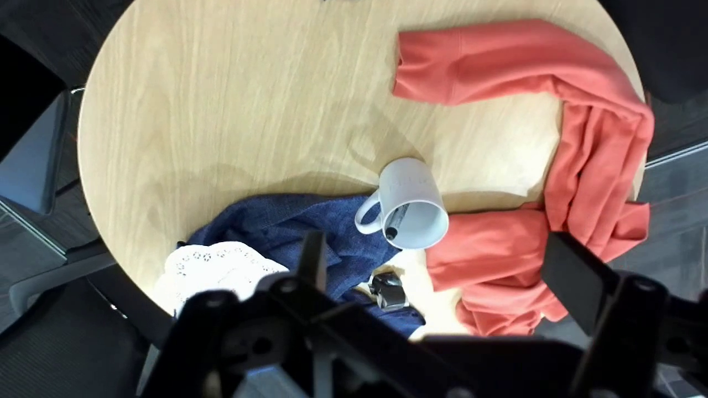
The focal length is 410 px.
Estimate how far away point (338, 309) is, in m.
0.097
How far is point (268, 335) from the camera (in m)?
0.113
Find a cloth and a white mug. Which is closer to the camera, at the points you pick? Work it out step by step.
Cloth: at (468, 64), depth ≈ 52.4 cm
White mug: at (411, 221), depth ≈ 60.9 cm
Depths: 52.4 < 60.9
Answer: cloth
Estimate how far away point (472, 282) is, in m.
0.680
